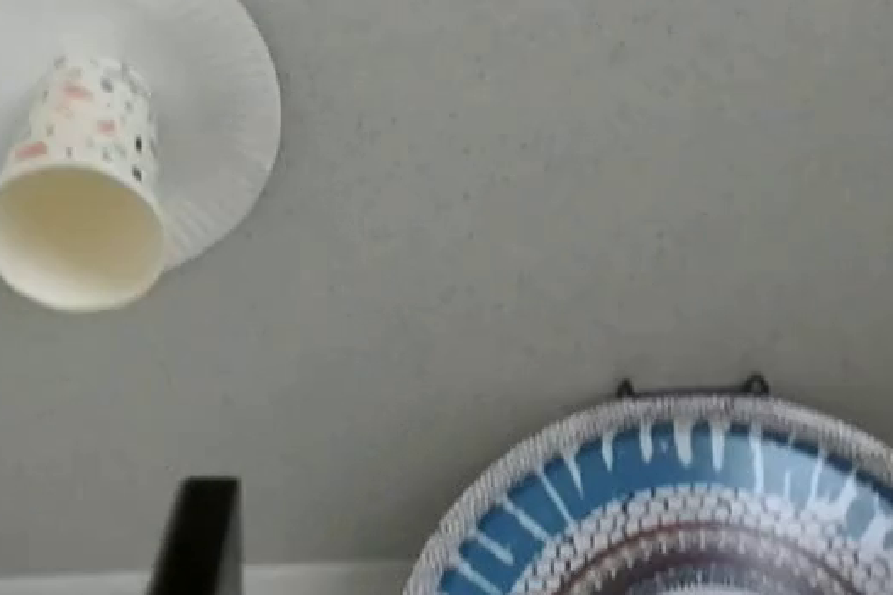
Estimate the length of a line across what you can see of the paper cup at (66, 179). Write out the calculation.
Actual size ≈ 12.5 cm
Endpoints: (55, 61), (80, 310)
Size in the image = √((80 - 55)² + (310 - 61)²) = 250 px
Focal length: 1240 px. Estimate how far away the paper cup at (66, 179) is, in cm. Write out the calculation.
Distance from the camera = focal length × actual size / size in the image = 1240 × 12.5 / 250 = 62.0 cm
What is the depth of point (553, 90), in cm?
63.9
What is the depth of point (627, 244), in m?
0.711
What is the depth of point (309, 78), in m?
0.629
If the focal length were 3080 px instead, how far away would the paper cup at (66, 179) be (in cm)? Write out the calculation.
Distance from the camera = focal length × actual size / size in the image = 3080 × 12.5 / 250 = 154.0 cm
